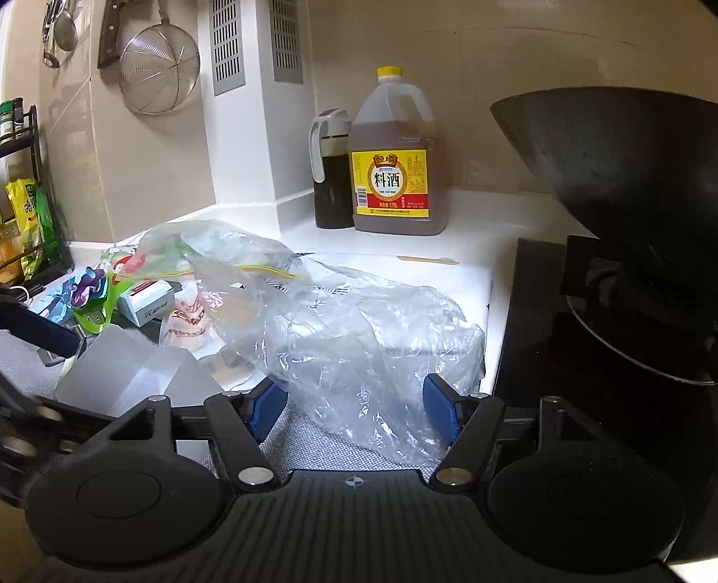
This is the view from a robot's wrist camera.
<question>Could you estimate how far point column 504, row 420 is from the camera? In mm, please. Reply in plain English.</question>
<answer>The distance from the camera to point column 504, row 420 is 81 millimetres.</answer>
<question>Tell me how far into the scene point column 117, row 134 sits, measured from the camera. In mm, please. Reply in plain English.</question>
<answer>Measured from the camera, point column 117, row 134 is 364 millimetres away.</answer>
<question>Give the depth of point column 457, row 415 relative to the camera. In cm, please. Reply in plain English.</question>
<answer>The camera sees point column 457, row 415 at a depth of 9.8 centimetres.</answer>
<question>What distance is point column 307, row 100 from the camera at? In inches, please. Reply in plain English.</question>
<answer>From where the picture was taken, point column 307, row 100 is about 20.6 inches away.</answer>
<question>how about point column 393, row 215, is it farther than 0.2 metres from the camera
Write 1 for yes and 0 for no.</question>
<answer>1</answer>
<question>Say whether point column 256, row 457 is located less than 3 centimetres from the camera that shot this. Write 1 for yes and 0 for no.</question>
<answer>0</answer>
